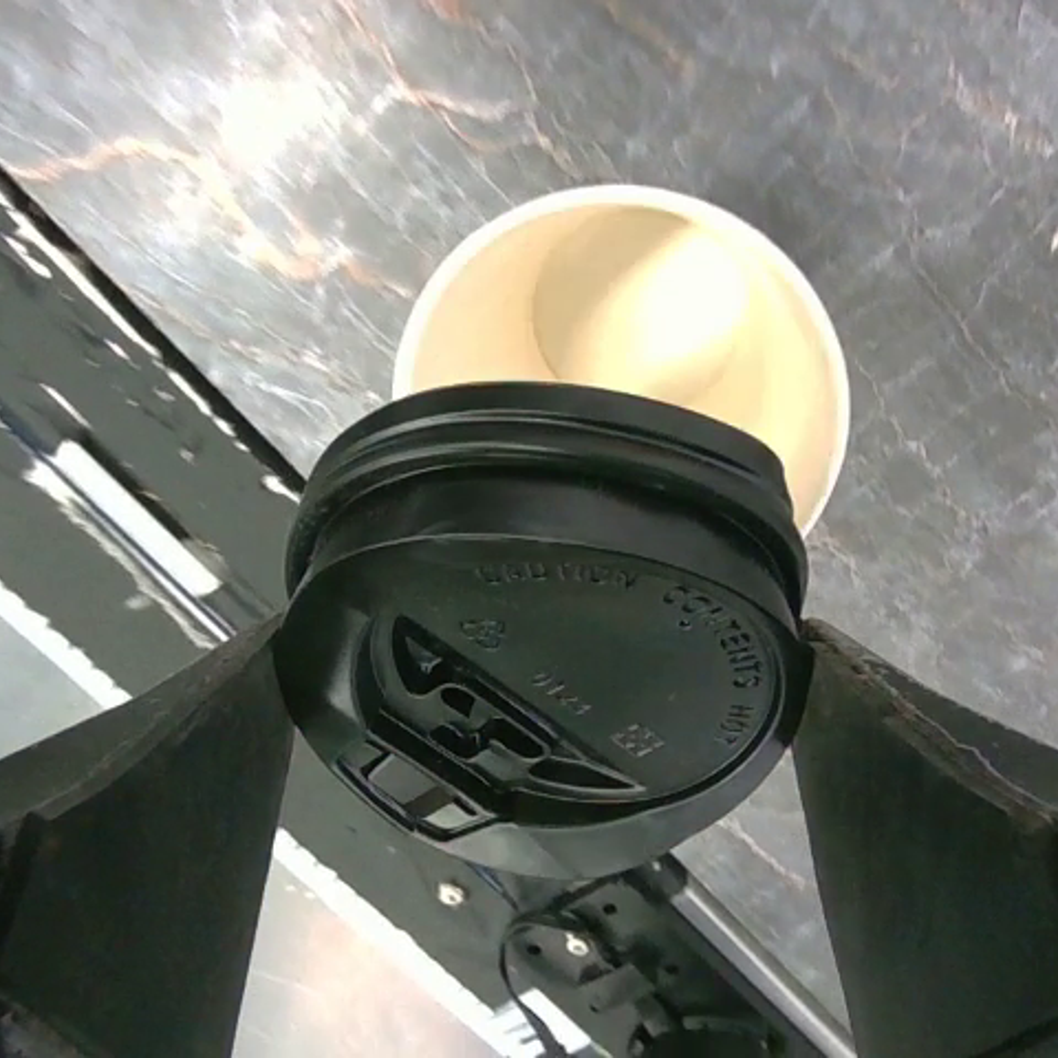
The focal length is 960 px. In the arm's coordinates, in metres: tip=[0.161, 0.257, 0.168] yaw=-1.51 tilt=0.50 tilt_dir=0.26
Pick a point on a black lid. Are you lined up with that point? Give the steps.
Black lid: pixel (545, 655)
Going straight down, the gripper lands at: (540, 639)
Error right in the picture ≈ 0.004 m
Error up in the picture ≈ 0.009 m
Picture right, in the arm's axes = (cos(yaw), sin(yaw)) = (cos(-1.51), sin(-1.51)) = (0.061, -0.998)
Picture up, in the arm's axes = (-sin(yaw), cos(yaw)) = (0.998, 0.061)
Move = error right × picture right + error up × picture up = 0.004 × (0.061, -0.998) + 0.009 × (0.998, 0.061) = (0.009, -0.003) m
Goal = tip + move = (0.161, 0.257) + (0.009, -0.003) = (0.170, 0.254) m
Length of the move = √(0.009² + (-0.003)²) = 0.009 m
Lined up (within 0.02 m)? 0.009 < 0.02, so yes
